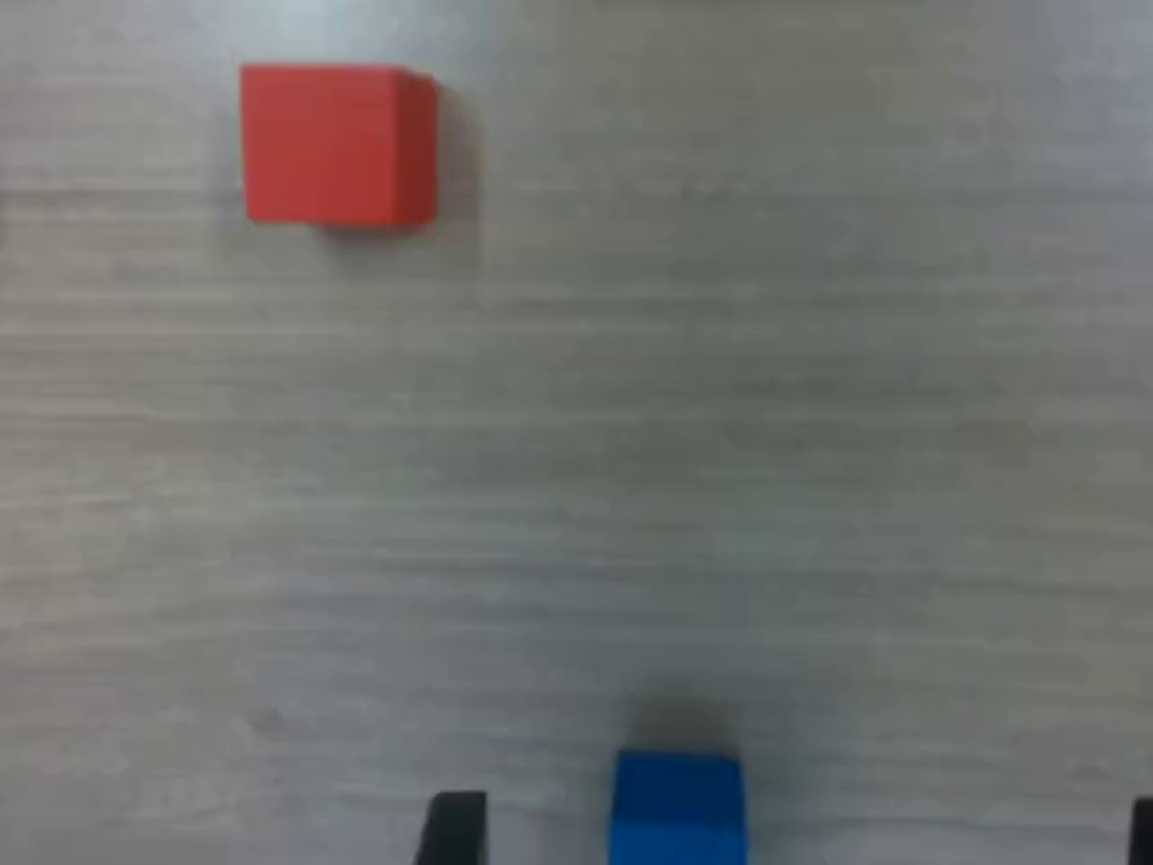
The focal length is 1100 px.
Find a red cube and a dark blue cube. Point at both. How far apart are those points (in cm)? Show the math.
Red cube: pixel (341, 143), depth ≈ 17.5 cm
Dark blue cube: pixel (676, 808), depth ≈ 20.6 cm
Difference across the image ≈ 12.8 cm
Depth difference = 20.6 − 17.5 = 3.1 cm
Distance = √(difference across the image² + depth difference²) = √(12.8² + 3.1²) = 13.2 cm
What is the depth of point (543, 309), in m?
0.20
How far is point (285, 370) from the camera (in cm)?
21.4
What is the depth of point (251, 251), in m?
0.21
